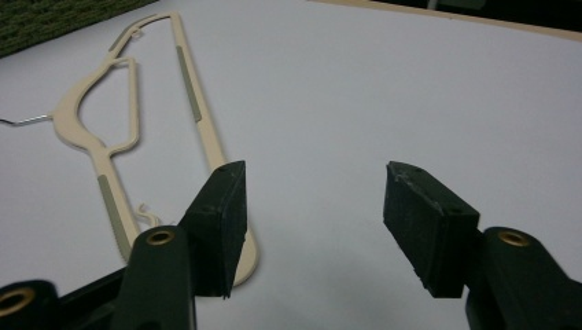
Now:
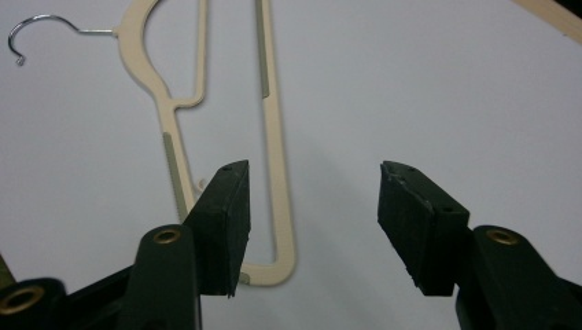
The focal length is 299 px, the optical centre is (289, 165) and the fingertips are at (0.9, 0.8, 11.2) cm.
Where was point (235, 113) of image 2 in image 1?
[172, 144]
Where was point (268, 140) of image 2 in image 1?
[208, 157]
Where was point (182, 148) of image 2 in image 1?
[119, 185]
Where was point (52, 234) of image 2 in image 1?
out of view
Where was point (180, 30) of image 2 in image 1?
[113, 100]
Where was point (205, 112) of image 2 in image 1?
[141, 152]
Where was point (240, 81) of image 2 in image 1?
[174, 120]
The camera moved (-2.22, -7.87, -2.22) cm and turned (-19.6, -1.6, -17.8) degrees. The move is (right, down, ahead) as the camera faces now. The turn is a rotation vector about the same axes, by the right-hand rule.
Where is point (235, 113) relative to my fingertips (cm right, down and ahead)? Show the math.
Same point in image 1: (172, 144)
Lens distortion: small
With the camera's turn undone = (172, 144) rotated by (19.6, 1.6, 17.8) degrees = (199, -2)
Shift in y = -2 - 113 = -115 px
Pixels from centre = -2 - 165 = -167 px
Depth = (focal length · move down - pixels from centre · move ahead) / shift = (299 · (-7.87) - (-167) · (-2.22)) / (-115) = (-2353.13 - 370.74) / (-115) = -2723.87 / (-115) = 23.7 cm
Right of the camera = (x - centre x) · depth / focal length = (235 - 289) · 23.7 / 299 = -4.3 cm
Down from the camera = (y - centre y) · depth / focal length = (113 - 165) · 23.7 / 299 = -4.1 cm
Offset = (right, down, depth) - fingertips = (-4.3, -4.1, 23.7) - (0.9, 0.8, 11.2) = (-5.2, -4.9, 12.5) cm
Between the fingers? no
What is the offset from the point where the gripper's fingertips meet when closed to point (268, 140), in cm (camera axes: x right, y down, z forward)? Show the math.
Same point in image 1: (208, 157)
Lens distortion: small
With the camera's turn undone = (208, 157) rotated by (19.6, 1.6, 17.8) degrees = (234, 26)
Shift in y = 26 - 140 = -114 px
Pixels from centre = 26 - 165 = -139 px
Depth = (focal length · move down - pixels from centre · move ahead) / shift = (299 · (-7.87) - (-139) · (-2.22)) / (-114) = (-2353.13 - 308.58) / (-114) = -2661.71 / (-114) = 23.3 cm
Right of the camera = (x - centre x) · depth / focal length = (268 - 289) · 23.3 / 299 = -1.6 cm
Down from the camera = (y - centre y) · depth / focal length = (140 - 165) · 23.3 / 299 = -1.9 cm
Offset = (right, down, depth) - fingertips = (-1.6, -1.9, 23.3) - (0.9, 0.8, 11.2) = (-2.5, -2.7, 12.1) cm
Between the fingers? no
